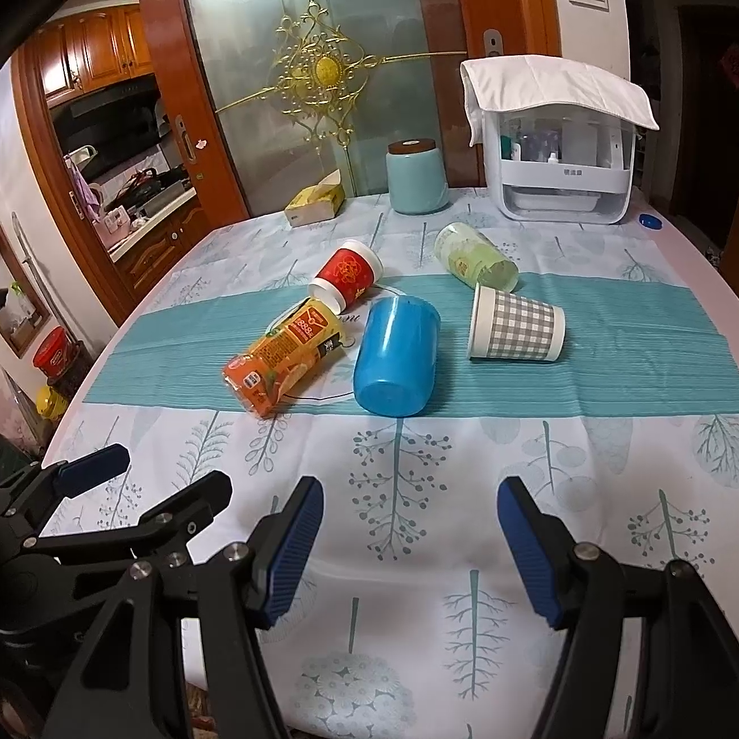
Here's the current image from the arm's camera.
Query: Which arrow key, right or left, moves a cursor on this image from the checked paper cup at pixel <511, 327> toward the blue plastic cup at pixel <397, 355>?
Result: Left
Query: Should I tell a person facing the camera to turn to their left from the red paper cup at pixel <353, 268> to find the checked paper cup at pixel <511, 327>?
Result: Yes
